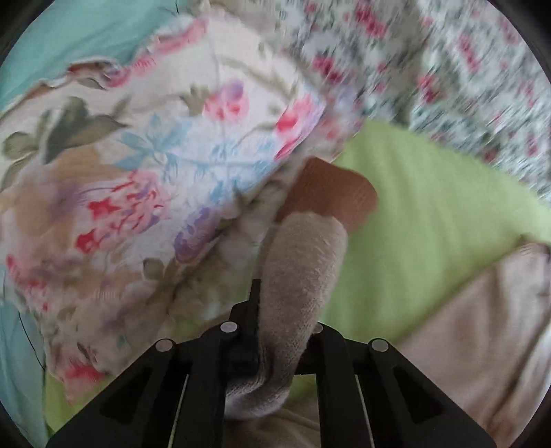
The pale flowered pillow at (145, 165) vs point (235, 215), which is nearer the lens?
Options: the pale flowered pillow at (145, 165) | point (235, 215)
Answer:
the pale flowered pillow at (145, 165)
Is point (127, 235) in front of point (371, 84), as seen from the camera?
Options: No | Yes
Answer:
Yes
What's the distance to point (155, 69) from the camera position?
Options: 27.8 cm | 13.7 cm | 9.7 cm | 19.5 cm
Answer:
9.7 cm
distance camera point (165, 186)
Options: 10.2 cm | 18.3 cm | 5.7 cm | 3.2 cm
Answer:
10.2 cm
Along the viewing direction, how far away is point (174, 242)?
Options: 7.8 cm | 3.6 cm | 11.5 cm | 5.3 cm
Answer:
11.5 cm
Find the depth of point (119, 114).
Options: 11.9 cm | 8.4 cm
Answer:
8.4 cm
